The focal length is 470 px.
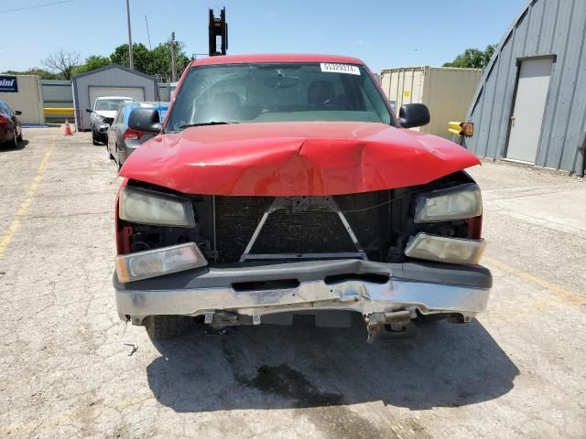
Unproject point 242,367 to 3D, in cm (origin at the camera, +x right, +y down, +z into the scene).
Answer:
(-33, 95, 299)

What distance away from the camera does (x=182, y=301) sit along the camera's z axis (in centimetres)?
235

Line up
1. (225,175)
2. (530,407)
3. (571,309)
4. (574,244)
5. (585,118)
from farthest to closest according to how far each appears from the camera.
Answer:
(585,118) → (574,244) → (571,309) → (530,407) → (225,175)

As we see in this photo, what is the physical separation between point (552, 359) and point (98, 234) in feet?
16.5

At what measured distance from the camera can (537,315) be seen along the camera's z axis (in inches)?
150

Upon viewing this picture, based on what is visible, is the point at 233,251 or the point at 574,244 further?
the point at 574,244

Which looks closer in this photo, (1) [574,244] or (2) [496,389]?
(2) [496,389]

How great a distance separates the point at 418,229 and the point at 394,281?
426 mm

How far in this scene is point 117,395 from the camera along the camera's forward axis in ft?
8.86

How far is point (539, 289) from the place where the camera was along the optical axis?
4348 mm

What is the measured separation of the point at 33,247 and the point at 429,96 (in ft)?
50.4

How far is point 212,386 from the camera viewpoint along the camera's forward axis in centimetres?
280

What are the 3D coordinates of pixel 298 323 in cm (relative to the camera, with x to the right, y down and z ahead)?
(4, 77, 346)

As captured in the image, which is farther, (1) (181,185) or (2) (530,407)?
(2) (530,407)

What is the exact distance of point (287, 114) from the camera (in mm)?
3586

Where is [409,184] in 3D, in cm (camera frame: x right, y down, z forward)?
(59, -18, 236)

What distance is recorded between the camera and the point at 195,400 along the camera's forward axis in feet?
8.77

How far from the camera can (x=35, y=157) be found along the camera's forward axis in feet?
43.4

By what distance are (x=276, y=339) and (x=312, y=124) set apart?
1.53 m

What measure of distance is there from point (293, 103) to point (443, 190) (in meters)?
1.66

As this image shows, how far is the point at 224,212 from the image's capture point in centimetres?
262

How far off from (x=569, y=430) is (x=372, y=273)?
132cm

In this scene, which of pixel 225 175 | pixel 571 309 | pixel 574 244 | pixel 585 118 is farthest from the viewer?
pixel 585 118
